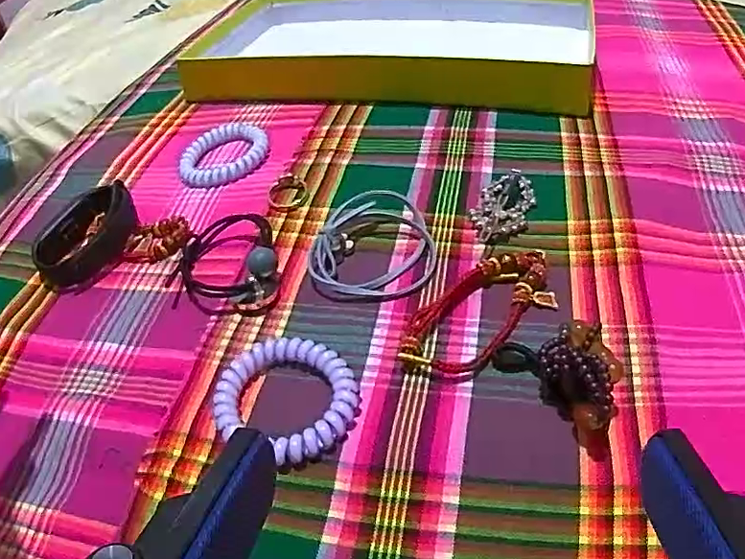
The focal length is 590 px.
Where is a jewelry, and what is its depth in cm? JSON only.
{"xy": [359, 216], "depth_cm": 25.1}
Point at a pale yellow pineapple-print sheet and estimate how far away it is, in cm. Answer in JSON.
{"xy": [124, 8], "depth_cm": 83.4}
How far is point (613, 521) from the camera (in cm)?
15.4
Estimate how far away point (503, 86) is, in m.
0.322
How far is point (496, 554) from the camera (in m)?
0.149
